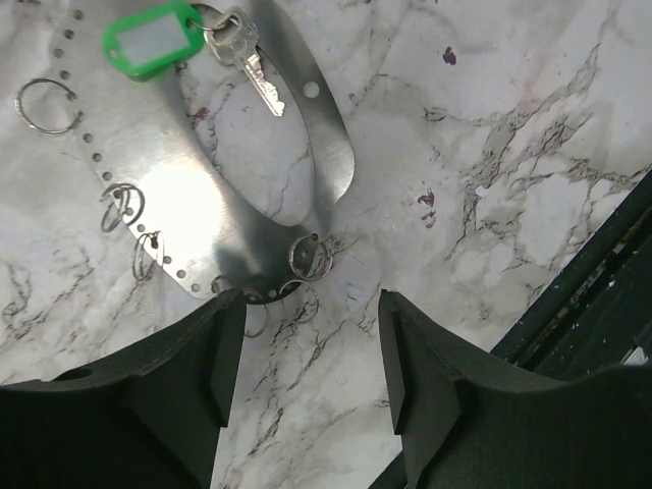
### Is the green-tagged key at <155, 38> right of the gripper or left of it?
It's left for the green-tagged key at <155, 38>.

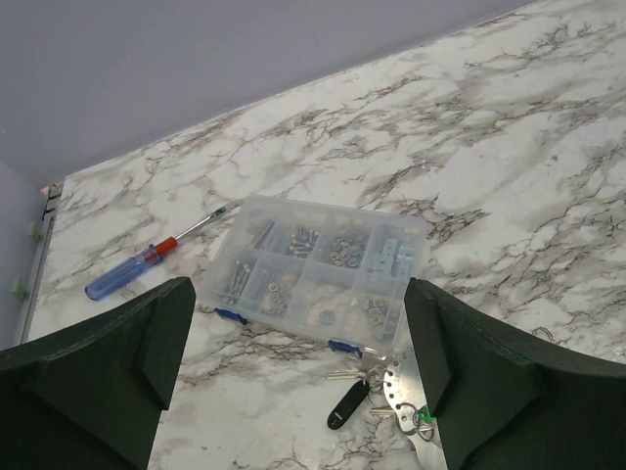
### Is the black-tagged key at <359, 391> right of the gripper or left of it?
It's right for the black-tagged key at <359, 391>.

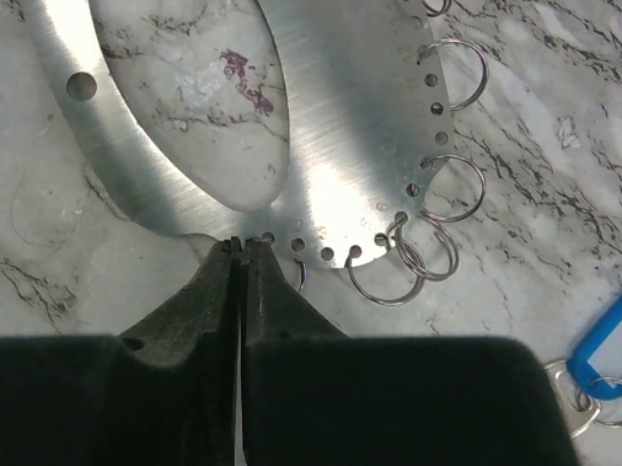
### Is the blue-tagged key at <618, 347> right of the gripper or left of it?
It's right for the blue-tagged key at <618, 347>.

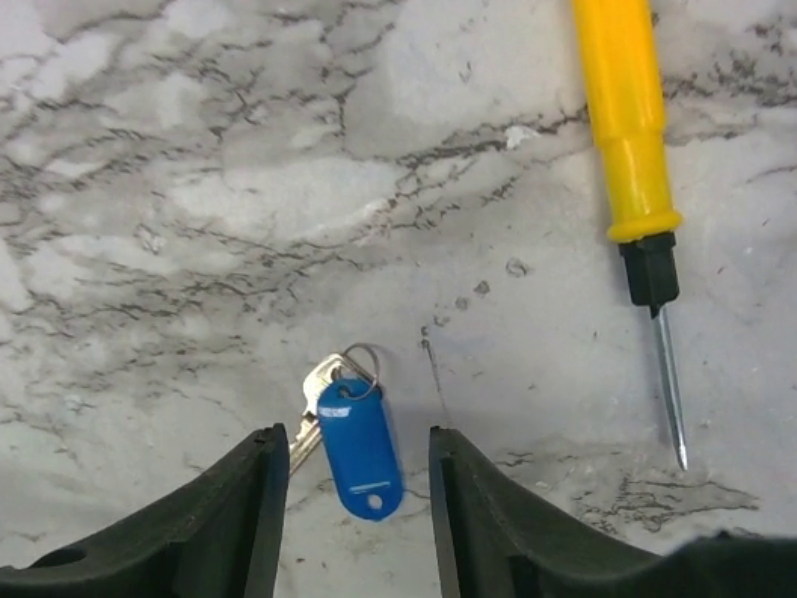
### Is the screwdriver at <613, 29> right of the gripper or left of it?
It's right for the screwdriver at <613, 29>.

